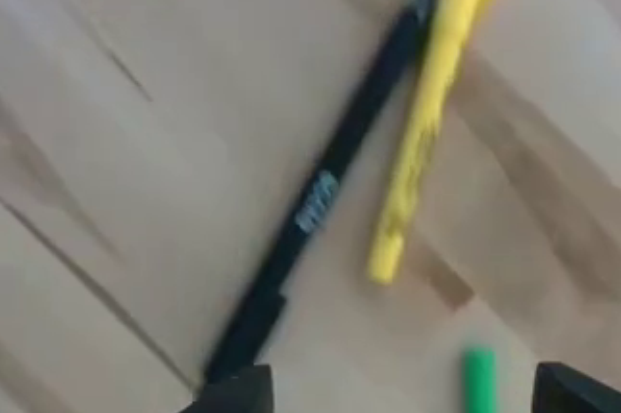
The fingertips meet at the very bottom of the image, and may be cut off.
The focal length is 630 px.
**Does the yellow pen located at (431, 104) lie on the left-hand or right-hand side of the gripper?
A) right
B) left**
A) right

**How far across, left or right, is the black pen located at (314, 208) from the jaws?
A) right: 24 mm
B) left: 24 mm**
B) left: 24 mm

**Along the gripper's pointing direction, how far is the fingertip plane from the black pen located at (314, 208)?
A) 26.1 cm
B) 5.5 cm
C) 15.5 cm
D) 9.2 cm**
D) 9.2 cm

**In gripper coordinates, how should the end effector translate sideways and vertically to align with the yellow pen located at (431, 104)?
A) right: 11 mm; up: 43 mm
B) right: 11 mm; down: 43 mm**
A) right: 11 mm; up: 43 mm

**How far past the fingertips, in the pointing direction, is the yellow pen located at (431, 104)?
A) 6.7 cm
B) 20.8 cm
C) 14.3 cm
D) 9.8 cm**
D) 9.8 cm

